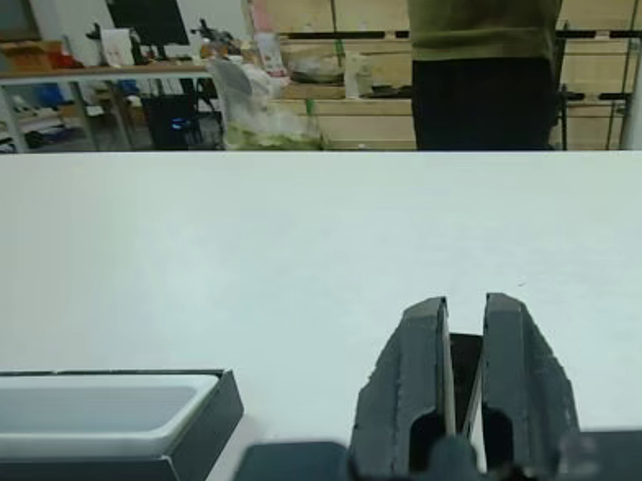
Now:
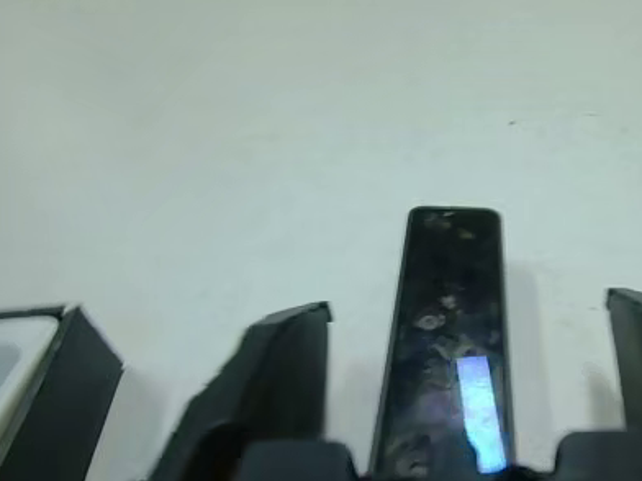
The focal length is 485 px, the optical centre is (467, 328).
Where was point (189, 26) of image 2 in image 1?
[316, 217]
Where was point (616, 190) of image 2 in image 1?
[584, 331]
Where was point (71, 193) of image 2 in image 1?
[227, 316]
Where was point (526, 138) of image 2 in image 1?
[528, 295]
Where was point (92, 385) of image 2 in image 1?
[225, 419]
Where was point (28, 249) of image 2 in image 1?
[198, 345]
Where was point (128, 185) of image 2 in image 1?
[262, 313]
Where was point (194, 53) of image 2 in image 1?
[316, 234]
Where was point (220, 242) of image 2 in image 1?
[312, 349]
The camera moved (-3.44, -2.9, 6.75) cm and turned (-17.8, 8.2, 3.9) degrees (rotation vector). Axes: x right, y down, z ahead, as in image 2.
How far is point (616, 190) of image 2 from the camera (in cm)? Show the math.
Match in image 1: (584, 331)
Lens distortion: small
Without the rotation = (584, 331) rotated by (17.8, -8.2, -3.9) degrees = (511, 171)
Shift in x = 511 - 616 = -105 px
Pixels from centre = 511 - 467 = 44 px
Depth = (focal length * move right - pixels from centre * move ahead) / shift = (485 * (-3.44) - 44 * 6.75) / (-105) = (-1668.4 - 297) / (-105) = -1965.4 / (-105) = 18.7 cm
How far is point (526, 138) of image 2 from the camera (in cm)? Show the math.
Match in image 1: (528, 295)
Lens distortion: small
Without the rotation = (528, 295) rotated by (17.8, -8.2, -3.9) degrees = (452, 134)
Shift in x = 452 - 526 = -74 px
Pixels from centre = 452 - 467 = -15 px
Depth = (focal length * move right - pixels from centre * move ahead) / shift = (485 * (-3.44) - (-15) * 6.75) / (-74) = (-1668.4 - (-101.25)) / (-74) = -1567.15 / (-74) = 21.2 cm
